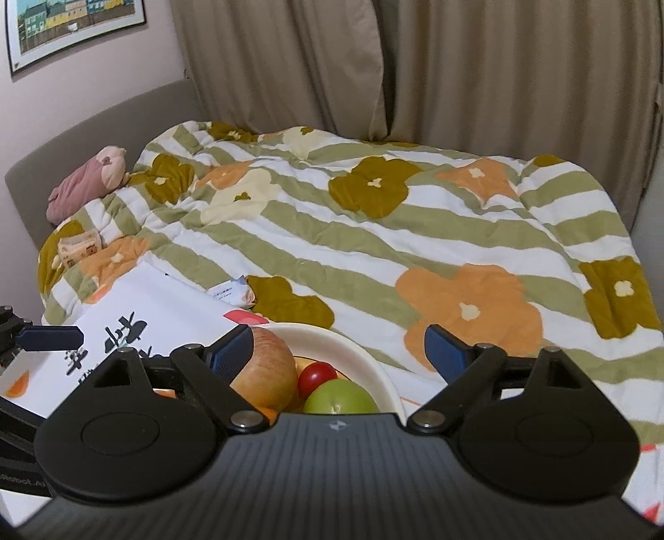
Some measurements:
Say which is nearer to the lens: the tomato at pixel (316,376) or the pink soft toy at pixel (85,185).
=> tomato
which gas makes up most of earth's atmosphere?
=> nitrogen
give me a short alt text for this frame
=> A black gripper is in front of a bowl of fruit, with a floral striped bedspread and closed curtains behind.
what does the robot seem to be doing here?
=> picking or placing fruit in a bowl
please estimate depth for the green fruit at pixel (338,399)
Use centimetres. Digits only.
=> 19.2
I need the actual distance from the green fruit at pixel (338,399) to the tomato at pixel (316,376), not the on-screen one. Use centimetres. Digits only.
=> 3.8
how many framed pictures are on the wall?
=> one
